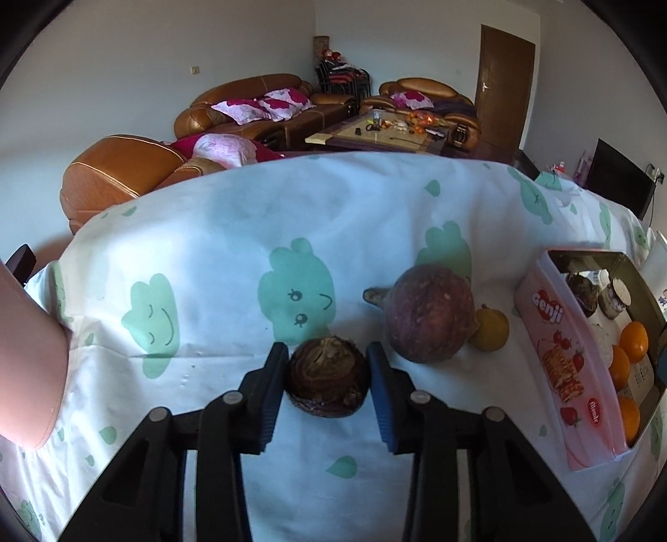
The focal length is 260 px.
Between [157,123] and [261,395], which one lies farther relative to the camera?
[157,123]

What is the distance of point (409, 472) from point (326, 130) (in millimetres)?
1772

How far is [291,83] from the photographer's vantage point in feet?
8.047

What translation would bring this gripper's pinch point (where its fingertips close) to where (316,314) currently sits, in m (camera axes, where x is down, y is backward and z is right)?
(-0.018, -0.017, -0.006)

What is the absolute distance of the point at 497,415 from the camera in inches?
2.42

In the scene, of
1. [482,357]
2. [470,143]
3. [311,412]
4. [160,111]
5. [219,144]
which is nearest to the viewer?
[311,412]

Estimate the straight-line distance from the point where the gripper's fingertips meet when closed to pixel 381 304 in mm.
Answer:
42

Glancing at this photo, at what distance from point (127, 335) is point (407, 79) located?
4170 mm

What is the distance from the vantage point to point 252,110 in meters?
1.674

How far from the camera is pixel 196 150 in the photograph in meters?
0.926

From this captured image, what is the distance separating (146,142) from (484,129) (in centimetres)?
442.1

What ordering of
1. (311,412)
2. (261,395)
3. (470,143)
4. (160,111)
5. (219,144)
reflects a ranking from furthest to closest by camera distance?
(470,143)
(160,111)
(219,144)
(311,412)
(261,395)

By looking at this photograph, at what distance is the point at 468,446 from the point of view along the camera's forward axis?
6.2 cm

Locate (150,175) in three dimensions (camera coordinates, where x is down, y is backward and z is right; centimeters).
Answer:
(-38.8, -68.6, -62.3)

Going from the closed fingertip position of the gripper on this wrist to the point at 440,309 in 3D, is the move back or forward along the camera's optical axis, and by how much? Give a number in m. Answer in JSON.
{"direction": "back", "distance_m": 0.029}

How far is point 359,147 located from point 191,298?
55.13 inches

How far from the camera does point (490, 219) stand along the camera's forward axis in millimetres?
148

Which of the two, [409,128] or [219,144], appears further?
[409,128]

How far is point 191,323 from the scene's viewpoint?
0.458 feet

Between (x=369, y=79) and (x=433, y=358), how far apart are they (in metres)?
4.449

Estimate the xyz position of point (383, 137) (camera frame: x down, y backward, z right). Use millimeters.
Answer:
(-912, -1364, 354)

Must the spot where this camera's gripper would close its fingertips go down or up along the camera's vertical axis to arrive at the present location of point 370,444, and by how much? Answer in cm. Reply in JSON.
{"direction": "down", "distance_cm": 4.1}

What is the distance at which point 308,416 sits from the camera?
0.371ft

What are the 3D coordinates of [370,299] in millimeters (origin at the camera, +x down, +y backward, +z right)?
(9, -147, 26)

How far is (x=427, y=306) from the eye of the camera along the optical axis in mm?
104

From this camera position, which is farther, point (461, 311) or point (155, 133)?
point (155, 133)

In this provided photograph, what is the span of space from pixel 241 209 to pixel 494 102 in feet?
15.019
